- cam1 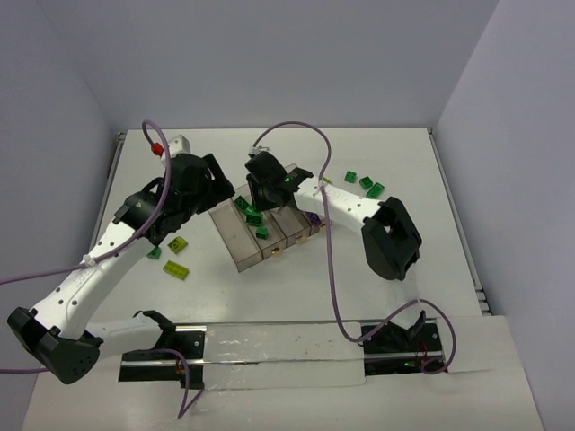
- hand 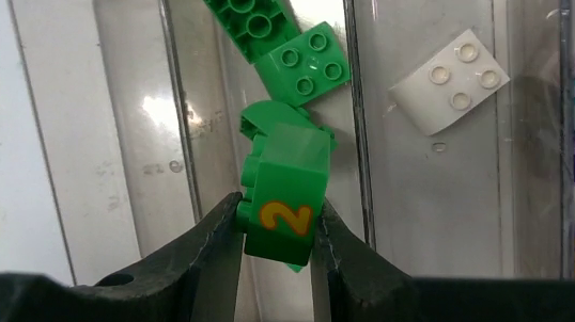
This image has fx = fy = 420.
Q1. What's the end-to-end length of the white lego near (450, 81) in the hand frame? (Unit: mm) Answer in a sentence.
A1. From one end to the other, the white lego near (450, 81) in the hand frame is roughly 47 mm.

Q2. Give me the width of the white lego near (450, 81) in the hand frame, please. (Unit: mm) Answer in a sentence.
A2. Measured across, the white lego near (450, 81) in the hand frame comes to 31 mm.

